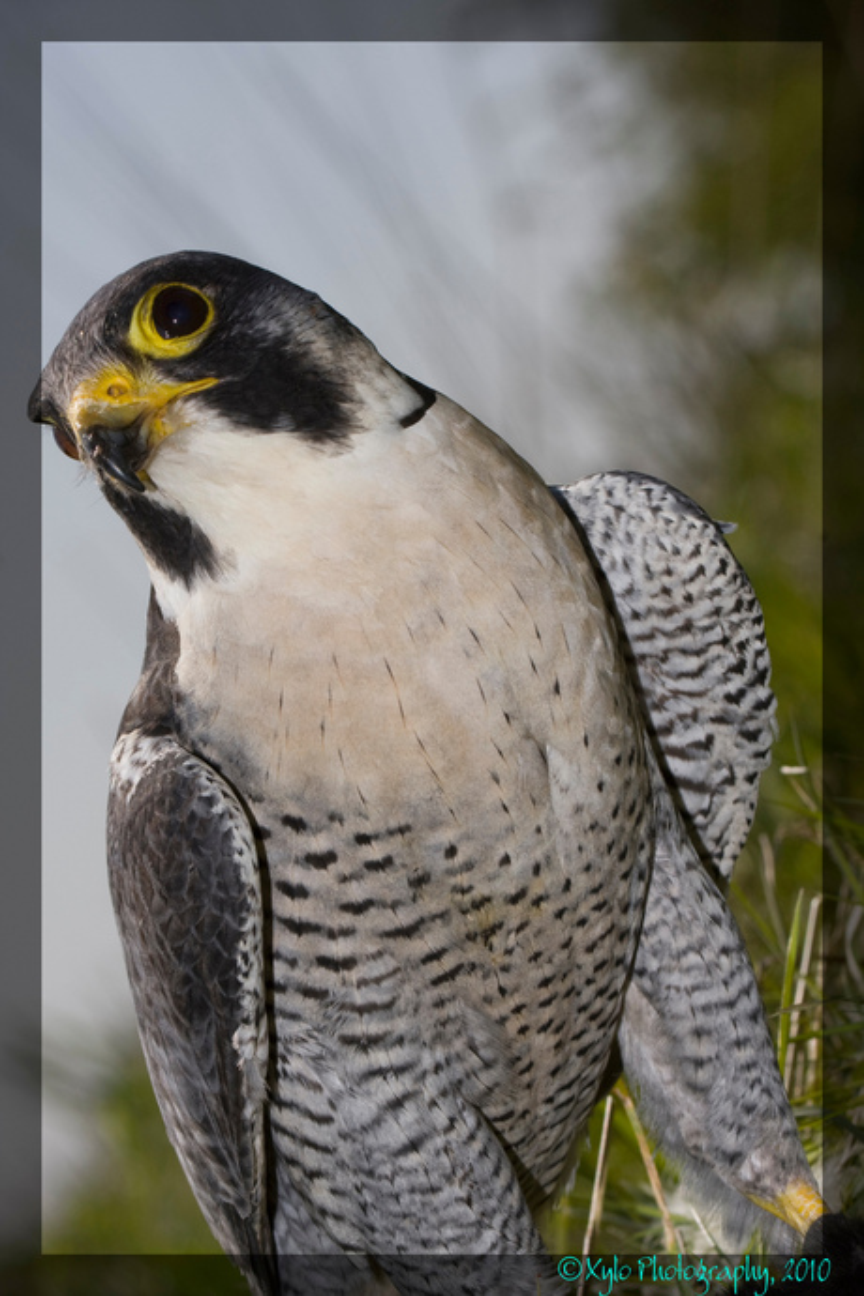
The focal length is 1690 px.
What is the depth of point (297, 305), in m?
0.439
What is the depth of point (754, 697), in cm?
55.7
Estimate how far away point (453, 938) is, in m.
0.456
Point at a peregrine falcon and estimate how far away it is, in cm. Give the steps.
Position in the image: (414, 801)
Opposite edges: (248, 267), (556, 1289)
Size in the image = √((556 - 248)² + (1289 - 267)²) = 1067 px
Actual size ≈ 29.0 cm
Distance from the camera = focal length · actual size / size in the image = 1690 · 29.0 / 1067 = 45.9 cm
